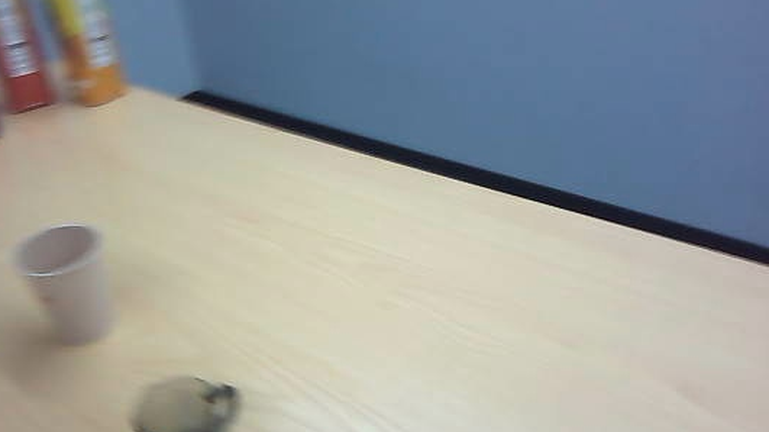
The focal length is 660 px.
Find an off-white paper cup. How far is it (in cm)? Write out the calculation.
Location: (60, 258)
Endpoints: (54, 226), (72, 344)
Size in pixels = √((72 − 54)² + (344 − 226)²) = 119 px
Physical size ≈ 10.7 cm
Distance = focal length × physical size / size in pixels = 660 × 10.7 / 119 = 59.3 cm
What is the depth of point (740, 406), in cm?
49.0
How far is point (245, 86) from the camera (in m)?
2.638
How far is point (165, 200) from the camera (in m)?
0.800
